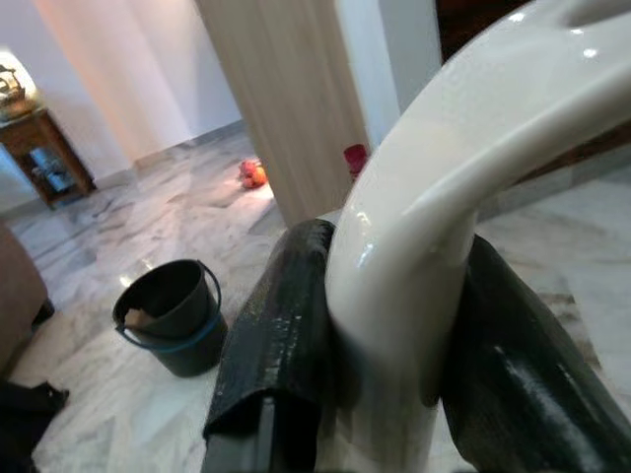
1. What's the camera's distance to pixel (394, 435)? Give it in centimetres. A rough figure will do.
7 centimetres
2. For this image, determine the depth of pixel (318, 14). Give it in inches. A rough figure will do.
51 inches
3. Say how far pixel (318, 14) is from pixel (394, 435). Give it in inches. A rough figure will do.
56 inches
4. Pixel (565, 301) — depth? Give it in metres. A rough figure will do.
1.00 metres
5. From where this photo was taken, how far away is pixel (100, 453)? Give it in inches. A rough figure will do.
41 inches
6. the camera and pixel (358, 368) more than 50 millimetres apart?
Yes
